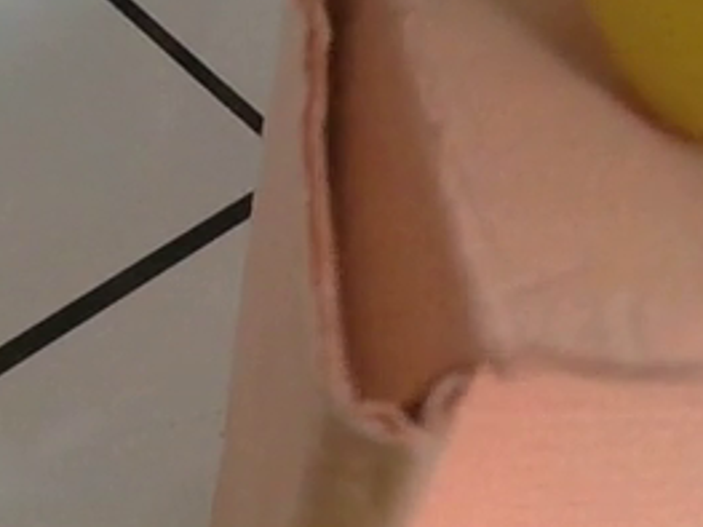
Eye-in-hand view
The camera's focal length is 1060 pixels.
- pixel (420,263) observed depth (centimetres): 6
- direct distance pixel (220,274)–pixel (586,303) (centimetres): 12
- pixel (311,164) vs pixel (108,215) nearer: pixel (311,164)
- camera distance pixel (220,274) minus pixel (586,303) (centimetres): 11
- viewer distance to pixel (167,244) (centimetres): 17
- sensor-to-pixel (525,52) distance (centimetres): 6
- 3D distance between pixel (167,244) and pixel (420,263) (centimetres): 12
